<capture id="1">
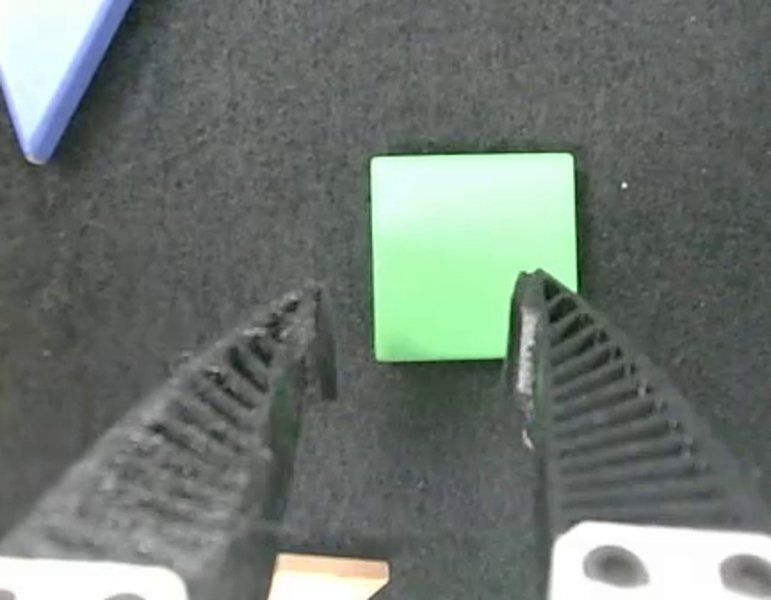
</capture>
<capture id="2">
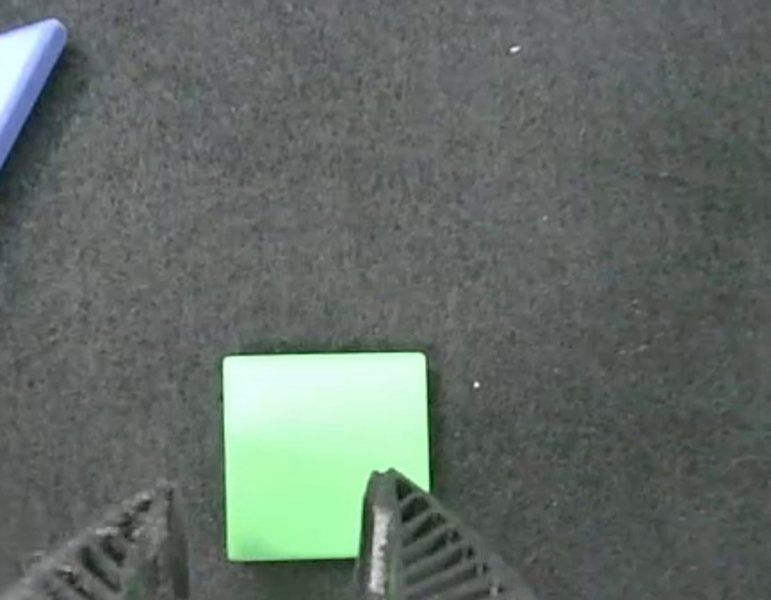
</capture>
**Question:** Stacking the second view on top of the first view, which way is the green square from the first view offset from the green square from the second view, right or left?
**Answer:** right

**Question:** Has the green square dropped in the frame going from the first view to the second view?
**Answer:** yes

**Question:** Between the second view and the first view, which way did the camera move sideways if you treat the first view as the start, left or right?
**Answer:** right

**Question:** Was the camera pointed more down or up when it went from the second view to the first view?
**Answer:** down

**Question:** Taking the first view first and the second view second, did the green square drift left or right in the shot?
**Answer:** left

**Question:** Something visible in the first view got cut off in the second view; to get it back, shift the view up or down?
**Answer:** down

